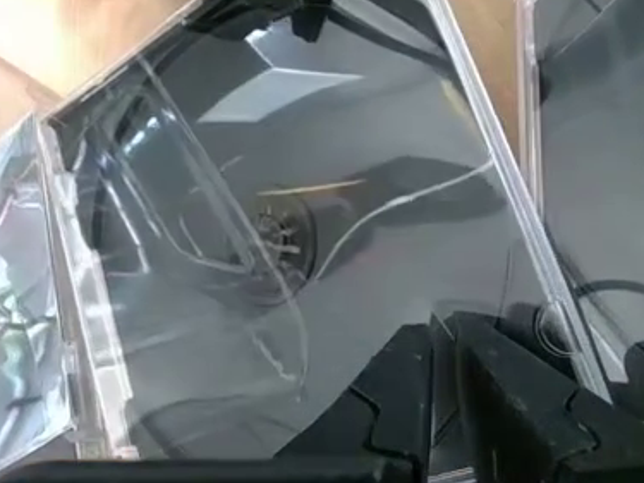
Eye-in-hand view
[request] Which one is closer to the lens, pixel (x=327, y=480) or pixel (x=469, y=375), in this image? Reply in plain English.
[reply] Between pixel (x=327, y=480) and pixel (x=469, y=375), the one closer to the camera is pixel (x=327, y=480).
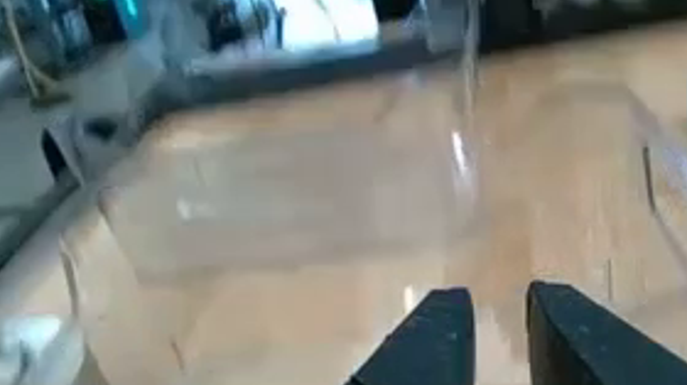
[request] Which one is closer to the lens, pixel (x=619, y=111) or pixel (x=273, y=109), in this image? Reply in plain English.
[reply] Between pixel (x=619, y=111) and pixel (x=273, y=109), the one closer to the camera is pixel (x=619, y=111).
